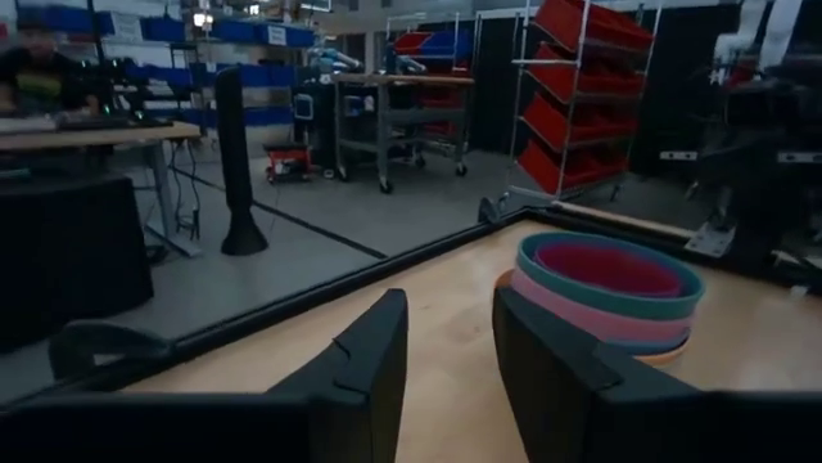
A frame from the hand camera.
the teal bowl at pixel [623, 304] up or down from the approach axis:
Down.
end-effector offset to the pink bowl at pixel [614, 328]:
0.129 m to the right, 0.104 m down, 0.154 m forward.
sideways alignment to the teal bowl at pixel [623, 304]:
0.132 m to the right.
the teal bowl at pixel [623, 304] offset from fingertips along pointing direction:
0.154 m.
